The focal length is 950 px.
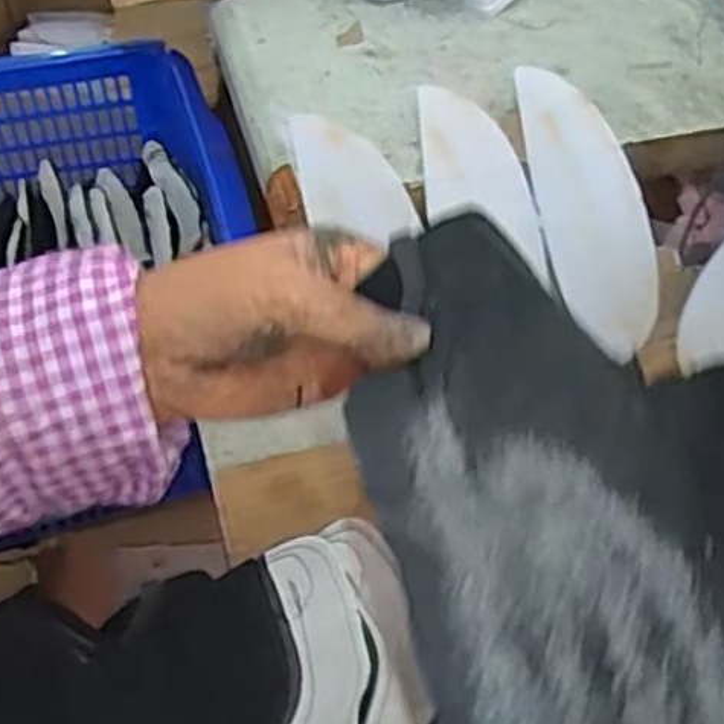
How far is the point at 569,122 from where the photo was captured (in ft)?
2.120

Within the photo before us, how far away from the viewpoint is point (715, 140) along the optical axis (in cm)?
66.9

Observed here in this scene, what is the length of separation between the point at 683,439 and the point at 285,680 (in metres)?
0.204

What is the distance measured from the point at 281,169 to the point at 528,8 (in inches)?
10.45

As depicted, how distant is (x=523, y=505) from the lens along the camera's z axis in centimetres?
30.4

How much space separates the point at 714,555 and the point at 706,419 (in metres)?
0.046

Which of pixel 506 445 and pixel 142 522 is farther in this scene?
pixel 142 522

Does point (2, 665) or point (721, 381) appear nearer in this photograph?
point (721, 381)

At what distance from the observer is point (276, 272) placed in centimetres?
34.2

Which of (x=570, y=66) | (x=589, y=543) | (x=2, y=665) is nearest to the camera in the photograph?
(x=589, y=543)

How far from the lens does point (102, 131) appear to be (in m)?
0.966

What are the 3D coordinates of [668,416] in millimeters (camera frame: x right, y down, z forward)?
(102, 17, 319)

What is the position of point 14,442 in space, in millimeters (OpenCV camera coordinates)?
(-128, 29, 355)

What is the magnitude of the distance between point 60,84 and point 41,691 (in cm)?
65.0

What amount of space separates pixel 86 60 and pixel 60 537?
45.5 cm

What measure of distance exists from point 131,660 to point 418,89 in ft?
1.382

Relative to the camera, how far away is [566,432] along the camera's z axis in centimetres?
31.7

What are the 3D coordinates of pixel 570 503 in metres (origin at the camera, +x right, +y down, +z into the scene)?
(0.066, 0.044, 0.304)

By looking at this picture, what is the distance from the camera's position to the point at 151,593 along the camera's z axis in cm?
49.6

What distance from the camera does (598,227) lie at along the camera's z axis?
62.0 centimetres

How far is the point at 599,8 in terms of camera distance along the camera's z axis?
74.5 cm

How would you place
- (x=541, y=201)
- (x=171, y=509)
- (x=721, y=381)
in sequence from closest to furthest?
(x=721, y=381)
(x=541, y=201)
(x=171, y=509)

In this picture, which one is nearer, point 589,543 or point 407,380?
point 589,543
